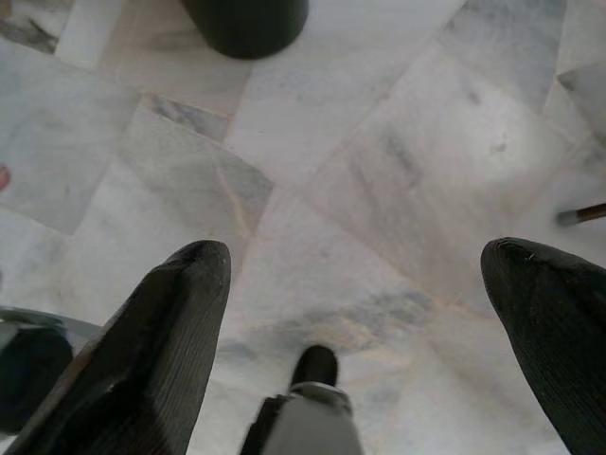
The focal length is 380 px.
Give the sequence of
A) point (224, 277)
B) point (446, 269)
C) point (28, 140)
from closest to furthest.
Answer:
point (224, 277) → point (446, 269) → point (28, 140)

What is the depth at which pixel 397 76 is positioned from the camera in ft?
2.294

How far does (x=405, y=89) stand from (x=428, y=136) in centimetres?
9.6

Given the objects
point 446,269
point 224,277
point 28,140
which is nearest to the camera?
point 224,277

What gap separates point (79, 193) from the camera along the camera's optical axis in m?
0.740

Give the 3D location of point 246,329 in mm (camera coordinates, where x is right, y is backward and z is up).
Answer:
(-96, -658, -186)

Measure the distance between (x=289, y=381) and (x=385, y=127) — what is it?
47.0cm

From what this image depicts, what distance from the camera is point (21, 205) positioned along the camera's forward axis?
754 mm

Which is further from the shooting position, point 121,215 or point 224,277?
point 121,215

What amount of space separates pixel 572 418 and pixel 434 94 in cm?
69.8

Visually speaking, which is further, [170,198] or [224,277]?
[170,198]

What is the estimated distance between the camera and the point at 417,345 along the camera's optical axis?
628 millimetres

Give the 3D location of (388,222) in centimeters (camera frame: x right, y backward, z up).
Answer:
(14.8, -66.2, -0.3)

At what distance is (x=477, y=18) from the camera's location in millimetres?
697

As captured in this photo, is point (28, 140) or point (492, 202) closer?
point (492, 202)

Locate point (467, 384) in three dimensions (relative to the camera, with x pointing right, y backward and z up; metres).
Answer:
(0.265, -0.615, -0.264)

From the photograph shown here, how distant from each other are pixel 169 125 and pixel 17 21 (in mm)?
479

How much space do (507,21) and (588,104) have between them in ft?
0.671

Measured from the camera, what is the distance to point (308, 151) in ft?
2.284

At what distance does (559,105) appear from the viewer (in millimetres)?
666

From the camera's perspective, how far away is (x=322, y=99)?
709 mm

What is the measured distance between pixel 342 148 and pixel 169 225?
13.51 inches

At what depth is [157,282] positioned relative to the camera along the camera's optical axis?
0.233 feet
